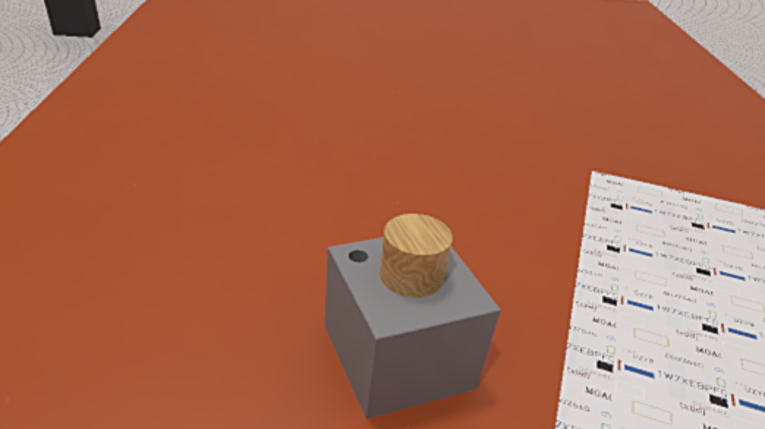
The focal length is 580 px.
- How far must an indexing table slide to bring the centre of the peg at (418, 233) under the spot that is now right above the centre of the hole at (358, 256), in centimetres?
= 2.8
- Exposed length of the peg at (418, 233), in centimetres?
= 2.5
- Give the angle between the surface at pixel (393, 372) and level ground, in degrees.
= 90
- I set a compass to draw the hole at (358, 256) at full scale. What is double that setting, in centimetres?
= 1.0
